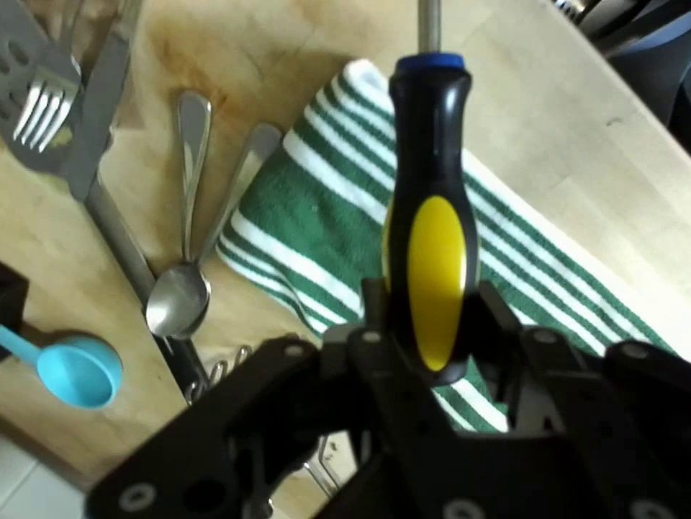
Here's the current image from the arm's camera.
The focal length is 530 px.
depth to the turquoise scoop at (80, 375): 0.456 metres
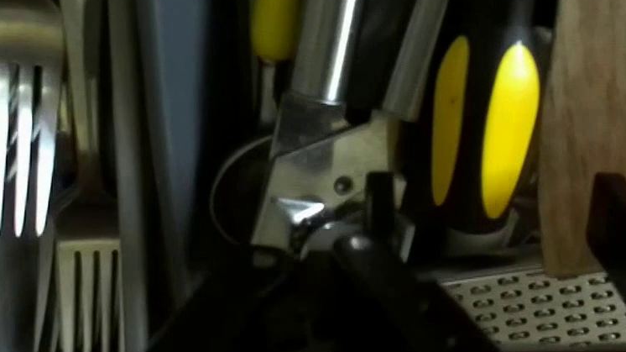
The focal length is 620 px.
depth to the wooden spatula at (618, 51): 0.160 metres
